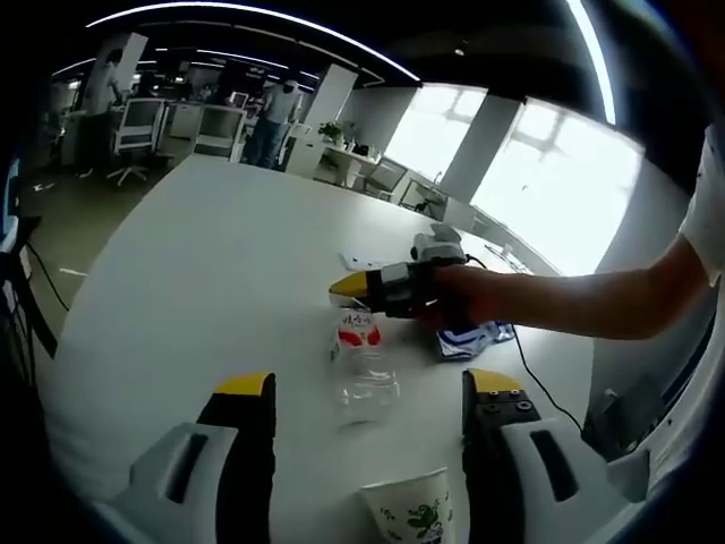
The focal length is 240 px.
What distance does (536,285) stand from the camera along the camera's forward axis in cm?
24.2

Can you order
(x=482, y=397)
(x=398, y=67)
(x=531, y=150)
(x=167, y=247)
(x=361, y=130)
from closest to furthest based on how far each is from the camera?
(x=482, y=397) → (x=167, y=247) → (x=531, y=150) → (x=398, y=67) → (x=361, y=130)

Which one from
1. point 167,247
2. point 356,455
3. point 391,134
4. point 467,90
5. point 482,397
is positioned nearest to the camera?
point 482,397

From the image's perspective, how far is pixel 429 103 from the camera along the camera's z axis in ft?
11.146

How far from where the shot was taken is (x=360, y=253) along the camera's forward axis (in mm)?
524

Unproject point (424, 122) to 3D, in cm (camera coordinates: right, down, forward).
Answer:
(95.4, -256.1, 350.3)

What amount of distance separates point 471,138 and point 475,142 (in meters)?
0.090

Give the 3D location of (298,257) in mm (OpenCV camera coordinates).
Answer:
(-123, -22, 402)

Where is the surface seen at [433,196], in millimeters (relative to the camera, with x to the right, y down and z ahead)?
(854, -984, 3003)

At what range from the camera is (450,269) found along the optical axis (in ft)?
0.958

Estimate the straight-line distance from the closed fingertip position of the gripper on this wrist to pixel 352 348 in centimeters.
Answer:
10.9

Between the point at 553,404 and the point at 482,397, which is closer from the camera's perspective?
the point at 482,397

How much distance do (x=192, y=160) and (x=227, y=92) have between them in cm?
192.4

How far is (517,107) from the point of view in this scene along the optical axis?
2108mm

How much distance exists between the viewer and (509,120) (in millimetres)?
2235

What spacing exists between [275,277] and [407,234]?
0.566 meters

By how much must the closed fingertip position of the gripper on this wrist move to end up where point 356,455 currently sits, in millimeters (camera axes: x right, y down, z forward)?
(-10, 120, 47)

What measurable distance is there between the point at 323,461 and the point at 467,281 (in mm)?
249

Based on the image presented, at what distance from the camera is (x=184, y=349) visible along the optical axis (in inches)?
6.85

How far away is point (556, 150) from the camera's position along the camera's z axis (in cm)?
180.7

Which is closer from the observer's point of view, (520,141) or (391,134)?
(520,141)

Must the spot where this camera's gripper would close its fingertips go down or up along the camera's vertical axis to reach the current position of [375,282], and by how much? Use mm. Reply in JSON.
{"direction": "up", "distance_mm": 36}

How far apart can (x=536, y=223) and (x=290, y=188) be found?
249.1cm

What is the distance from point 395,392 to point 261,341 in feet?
0.543

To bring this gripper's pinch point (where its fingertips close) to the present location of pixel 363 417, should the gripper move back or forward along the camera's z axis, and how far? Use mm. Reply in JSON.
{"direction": "forward", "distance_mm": 87}

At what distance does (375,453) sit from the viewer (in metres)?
0.179
